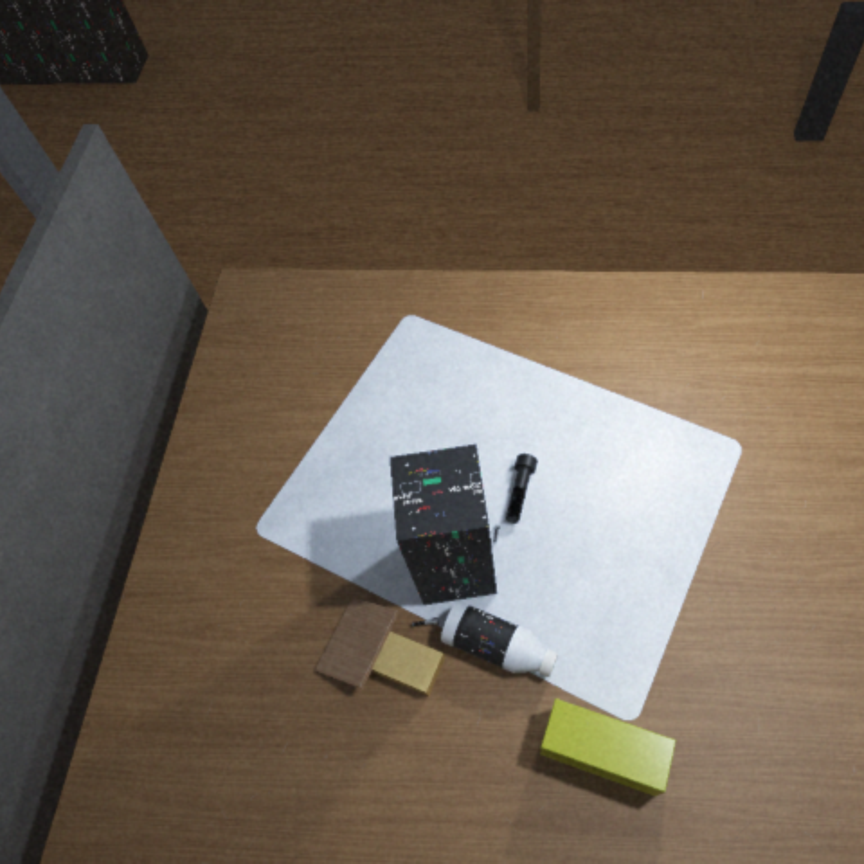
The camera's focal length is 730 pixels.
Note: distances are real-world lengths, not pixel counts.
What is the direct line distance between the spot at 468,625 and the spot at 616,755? Approx. 8.5 inches.
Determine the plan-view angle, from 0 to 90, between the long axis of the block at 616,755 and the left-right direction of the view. Approx. 22°.
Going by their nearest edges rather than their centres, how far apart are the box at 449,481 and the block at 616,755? Approx. 6.1 inches.
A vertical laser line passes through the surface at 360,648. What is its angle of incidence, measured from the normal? Approx. 23°.
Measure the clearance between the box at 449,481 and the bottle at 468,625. Approx. 0.4 inches.
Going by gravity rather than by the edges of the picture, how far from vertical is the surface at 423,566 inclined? Approx. 0°.
